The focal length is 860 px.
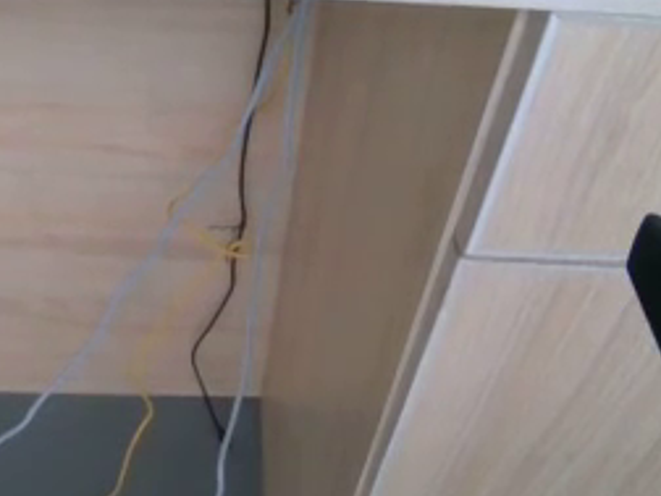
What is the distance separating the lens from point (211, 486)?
44.85 inches

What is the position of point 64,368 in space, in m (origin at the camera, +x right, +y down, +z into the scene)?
(-0.378, 0.172, 1.175)

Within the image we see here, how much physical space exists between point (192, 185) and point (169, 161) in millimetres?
42

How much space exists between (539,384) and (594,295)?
0.072m

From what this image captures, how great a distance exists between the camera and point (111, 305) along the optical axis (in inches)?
43.18

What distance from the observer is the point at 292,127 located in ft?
2.900

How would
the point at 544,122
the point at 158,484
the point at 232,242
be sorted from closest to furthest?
the point at 544,122
the point at 232,242
the point at 158,484

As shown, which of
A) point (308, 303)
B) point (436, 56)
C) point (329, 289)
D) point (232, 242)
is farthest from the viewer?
point (232, 242)

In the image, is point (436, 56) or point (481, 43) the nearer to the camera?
point (481, 43)

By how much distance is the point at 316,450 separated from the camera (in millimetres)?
740

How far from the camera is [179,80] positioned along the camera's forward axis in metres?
0.871

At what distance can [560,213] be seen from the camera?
16.44 inches

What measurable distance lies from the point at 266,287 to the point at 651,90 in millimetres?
743

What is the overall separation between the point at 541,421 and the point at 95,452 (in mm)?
791

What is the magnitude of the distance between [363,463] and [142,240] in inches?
21.25

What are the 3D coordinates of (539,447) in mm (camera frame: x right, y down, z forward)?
(124, 122, 532)

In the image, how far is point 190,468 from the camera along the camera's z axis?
3.772 ft

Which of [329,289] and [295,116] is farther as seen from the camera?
[295,116]

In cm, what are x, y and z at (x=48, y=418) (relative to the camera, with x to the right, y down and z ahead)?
(-39.8, 24.1, 116.4)

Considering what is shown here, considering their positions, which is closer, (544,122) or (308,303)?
(544,122)

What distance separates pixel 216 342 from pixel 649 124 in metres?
0.842

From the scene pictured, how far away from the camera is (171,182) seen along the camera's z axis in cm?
96.2

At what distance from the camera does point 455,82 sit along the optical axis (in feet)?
1.366
